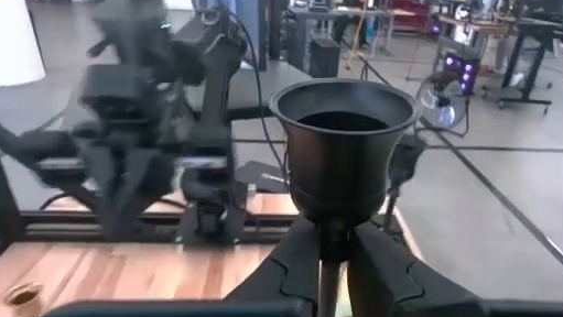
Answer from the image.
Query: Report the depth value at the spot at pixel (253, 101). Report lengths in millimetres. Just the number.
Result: 993
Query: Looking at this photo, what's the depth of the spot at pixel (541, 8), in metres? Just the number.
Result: 3.768
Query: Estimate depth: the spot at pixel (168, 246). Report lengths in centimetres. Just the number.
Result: 67.3
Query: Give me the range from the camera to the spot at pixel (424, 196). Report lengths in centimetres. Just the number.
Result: 234.6
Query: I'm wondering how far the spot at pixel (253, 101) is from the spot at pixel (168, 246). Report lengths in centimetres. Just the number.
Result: 47.2
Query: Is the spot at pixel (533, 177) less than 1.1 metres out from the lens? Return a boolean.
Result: false
